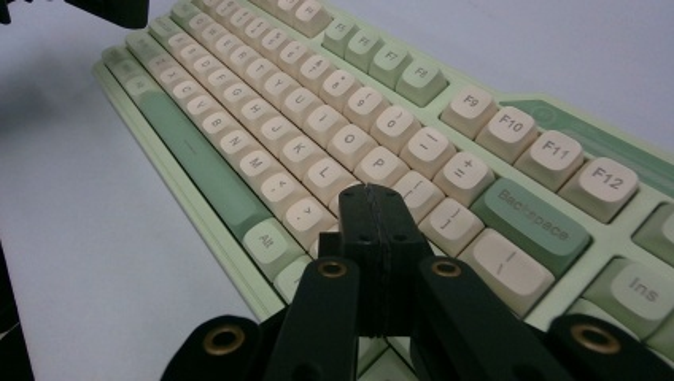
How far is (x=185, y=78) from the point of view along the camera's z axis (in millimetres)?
203

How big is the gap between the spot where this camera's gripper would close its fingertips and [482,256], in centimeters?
4.5

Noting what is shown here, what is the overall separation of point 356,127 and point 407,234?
91mm

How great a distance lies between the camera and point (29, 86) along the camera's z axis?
280 mm

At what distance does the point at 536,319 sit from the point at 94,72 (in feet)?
0.959

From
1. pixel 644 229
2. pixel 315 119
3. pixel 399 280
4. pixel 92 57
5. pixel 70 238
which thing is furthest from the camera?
pixel 92 57

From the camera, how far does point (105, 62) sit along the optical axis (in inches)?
9.17

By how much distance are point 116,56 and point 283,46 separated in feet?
0.401

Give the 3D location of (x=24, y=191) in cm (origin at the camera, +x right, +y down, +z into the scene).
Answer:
(-19.8, 0.1, 21.8)

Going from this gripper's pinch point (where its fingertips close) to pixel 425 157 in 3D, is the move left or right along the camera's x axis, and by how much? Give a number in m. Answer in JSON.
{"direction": "right", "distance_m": 0.027}

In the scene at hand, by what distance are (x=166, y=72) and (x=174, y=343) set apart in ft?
0.506

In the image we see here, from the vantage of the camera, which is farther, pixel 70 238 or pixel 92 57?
pixel 92 57

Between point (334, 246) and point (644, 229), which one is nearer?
point (334, 246)

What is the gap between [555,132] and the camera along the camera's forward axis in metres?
0.129

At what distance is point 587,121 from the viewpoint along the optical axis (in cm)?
14.1

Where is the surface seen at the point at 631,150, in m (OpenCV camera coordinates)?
(0.112, -0.015, 0.130)

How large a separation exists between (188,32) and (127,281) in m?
0.166

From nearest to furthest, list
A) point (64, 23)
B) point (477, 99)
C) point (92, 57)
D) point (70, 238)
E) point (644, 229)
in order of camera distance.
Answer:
point (644, 229) < point (477, 99) < point (70, 238) < point (92, 57) < point (64, 23)

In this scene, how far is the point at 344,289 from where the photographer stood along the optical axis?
2.45 inches

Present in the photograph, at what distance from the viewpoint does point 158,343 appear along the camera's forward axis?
153 millimetres

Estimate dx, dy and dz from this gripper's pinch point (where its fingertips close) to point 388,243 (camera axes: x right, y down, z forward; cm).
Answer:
(0.2, 0.5, -4.0)

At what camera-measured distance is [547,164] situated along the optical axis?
127mm

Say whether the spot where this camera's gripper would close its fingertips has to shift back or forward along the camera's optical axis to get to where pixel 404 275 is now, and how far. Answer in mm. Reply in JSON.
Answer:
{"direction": "back", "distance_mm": 39}

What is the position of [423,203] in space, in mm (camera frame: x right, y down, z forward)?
(33, 5, 133)

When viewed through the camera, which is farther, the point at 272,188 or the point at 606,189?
the point at 272,188

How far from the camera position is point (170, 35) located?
9.01 inches
